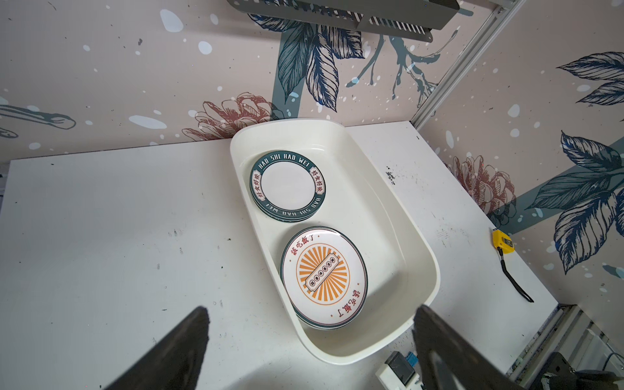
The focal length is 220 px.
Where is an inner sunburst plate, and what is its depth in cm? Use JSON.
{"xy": [323, 277], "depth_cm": 43.9}
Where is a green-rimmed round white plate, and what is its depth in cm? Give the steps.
Position in the image: (287, 182)
Opposite edges: (251, 168), (321, 203)
Apparent size = √((321 - 251)² + (203 - 168)²) = 78 px
Real size ≈ 18.0 cm
Distance = focal length × real size / apparent size = 220 × 18.0 / 78 = 50.8 cm
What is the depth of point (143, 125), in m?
0.473
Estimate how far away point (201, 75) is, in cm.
45.2
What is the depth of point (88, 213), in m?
0.390
